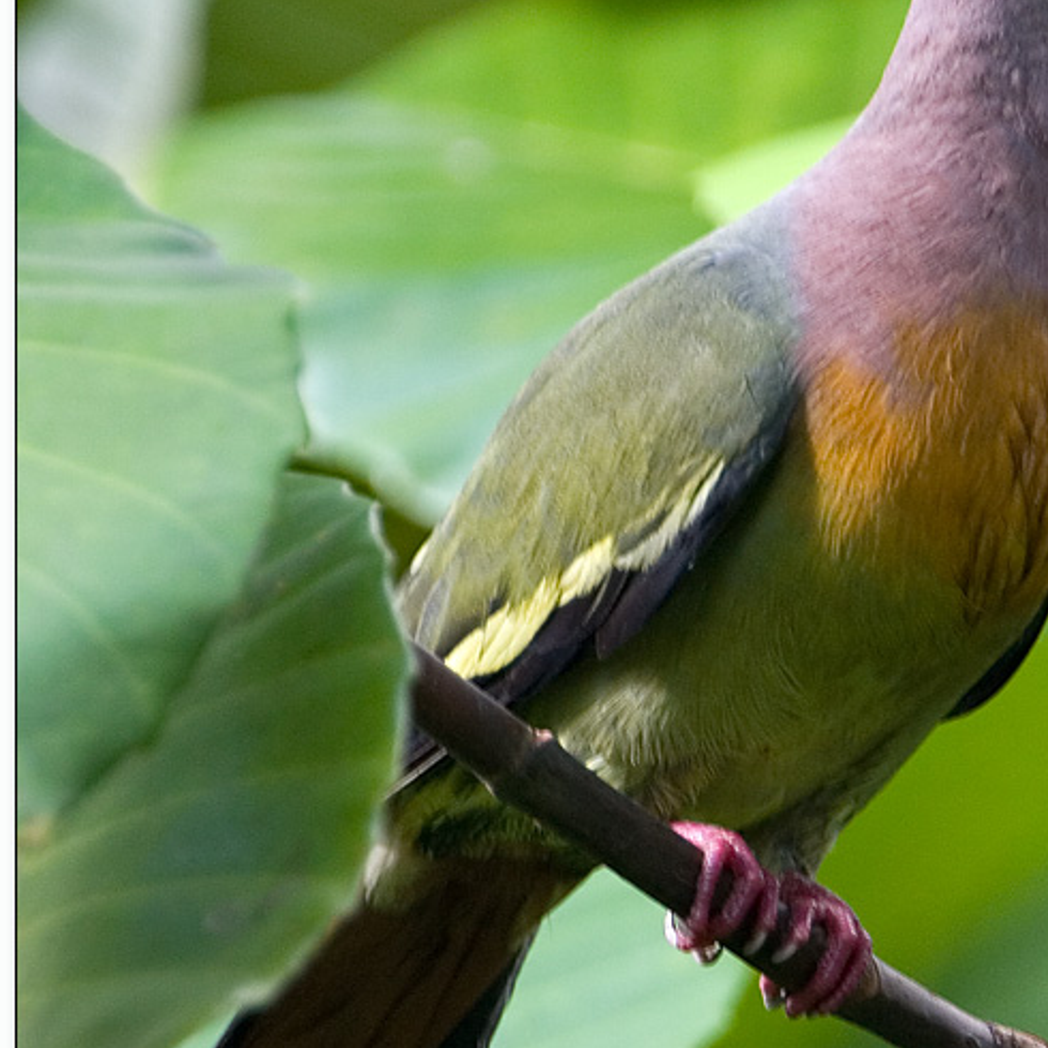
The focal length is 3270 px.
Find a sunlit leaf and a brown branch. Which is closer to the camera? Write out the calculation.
Sunlit leaf: pixel (127, 456), depth ≈ 44.3 cm
Brown branch: pixel (907, 1027), depth ≈ 53.4 cm
Compare the depths: 44.3 < 53.4
Closer: sunlit leaf
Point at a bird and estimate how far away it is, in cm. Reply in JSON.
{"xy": [726, 563], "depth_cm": 57.0}
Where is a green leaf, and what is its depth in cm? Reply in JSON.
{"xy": [204, 837], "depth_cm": 45.0}
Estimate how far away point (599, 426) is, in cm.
58.1
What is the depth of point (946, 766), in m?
0.797
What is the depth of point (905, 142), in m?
0.574
